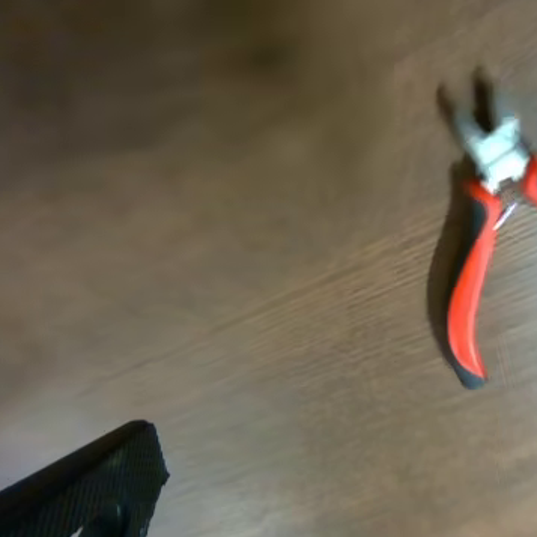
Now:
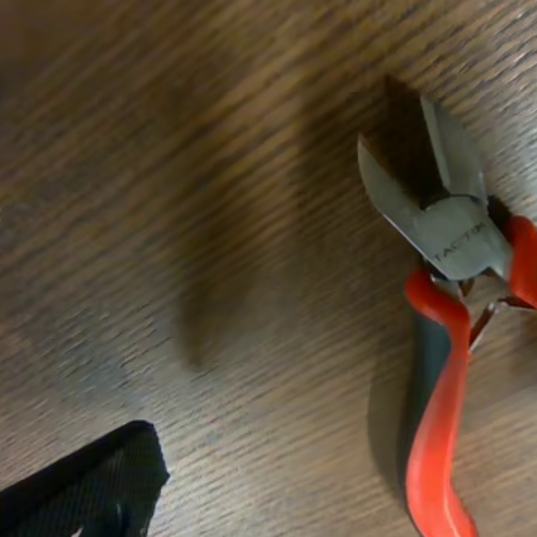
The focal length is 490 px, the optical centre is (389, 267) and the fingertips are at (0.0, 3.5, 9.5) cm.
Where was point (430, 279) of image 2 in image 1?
[480, 182]
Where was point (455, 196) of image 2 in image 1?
[502, 130]
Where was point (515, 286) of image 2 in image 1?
[526, 188]
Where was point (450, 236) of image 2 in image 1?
[496, 153]
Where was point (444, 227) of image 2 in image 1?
[494, 148]
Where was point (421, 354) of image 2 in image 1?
[471, 221]
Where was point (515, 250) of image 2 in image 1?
[529, 165]
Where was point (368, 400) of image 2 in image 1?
[430, 264]
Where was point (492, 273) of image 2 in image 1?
[516, 180]
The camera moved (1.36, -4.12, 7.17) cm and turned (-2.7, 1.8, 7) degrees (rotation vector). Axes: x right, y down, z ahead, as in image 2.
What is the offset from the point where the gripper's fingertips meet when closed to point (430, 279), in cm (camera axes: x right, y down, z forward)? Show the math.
Same point in image 1: (480, 182)
Lens distortion: small
Corrected for the turn = (480, 182) rotated by (2.7, -1.8, -7) degrees = (453, 149)
Disparity in y = 149 − 279 = -130 px
Pixels from centre = 149 − 267 = -118 px
Depth = (focal length × move down − pixels from centre × move ahead) / disparity = (490 × (-4.12) − (-118) × 7.17) / (-130) = (-2018.8 − (-846.06)) / (-130) = -1172.74 / (-130) = 9.0 cm
Right of the camera = (x − centre x) × depth / focal length = (430 − 389) × 9.0 / 490 = 0.8 cm
Down from the camera = (y − centre y) × depth / focal length = (279 − 267) × 9.0 / 490 = 0.2 cm
Offset = (right, down, depth) − fingertips = (0.8, 0.2, 9.0) − (0.0, 3.5, 9.5) = (0.8, -3.3, -0.5) cm
Between the fingers? no
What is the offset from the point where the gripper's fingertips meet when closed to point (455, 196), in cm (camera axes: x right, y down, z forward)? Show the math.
Same point in image 1: (502, 130)
Lens distortion: small
Corrected for the turn = (502, 130) rotated by (2.7, -1.8, -7) degrees = (468, 94)
Disparity in y = 94 − 196 = -102 px
Pixels from centre = 94 − 267 = -173 px
Depth = (focal length × move down − pixels from centre × move ahead) / disparity = (490 × (-4.12) − (-173) × 7.17) / (-102) = (-2018.8 − (-1240.41)) / (-102) = -778.39 / (-102) = 7.6 cm
Right of the camera = (x − centre x) × depth / focal length = (455 − 389) × 7.6 / 490 = 1.0 cm
Down from the camera = (y − centre y) × depth / focal length = (196 − 267) × 7.6 / 490 = -1.1 cm
Offset = (right, down, depth) − fingertips = (1.0, -1.1, 7.6) − (0.0, 3.5, 9.5) = (1.0, -4.6, -1.9) cm
Between the fingers? no
